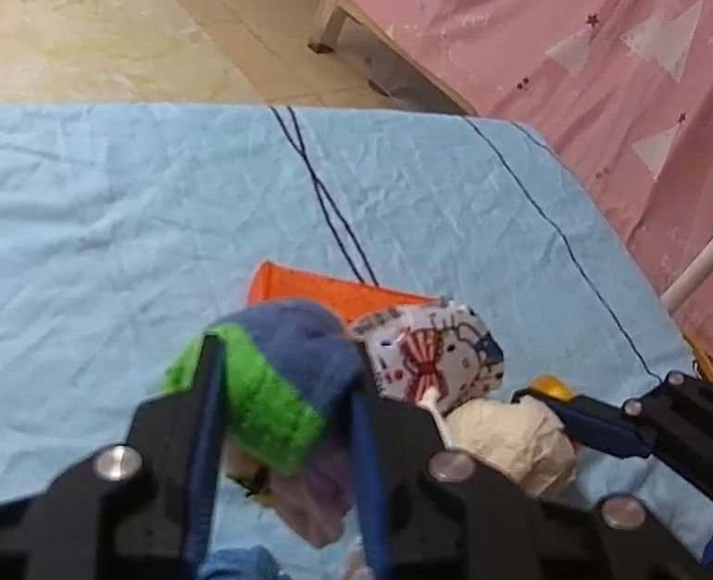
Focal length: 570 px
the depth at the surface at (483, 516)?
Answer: 0.074 m
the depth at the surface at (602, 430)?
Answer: 0.206 m
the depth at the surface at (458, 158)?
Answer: 0.397 m
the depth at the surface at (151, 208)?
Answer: 0.267 m
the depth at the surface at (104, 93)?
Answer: 1.433 m
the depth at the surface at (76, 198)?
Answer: 0.252 m
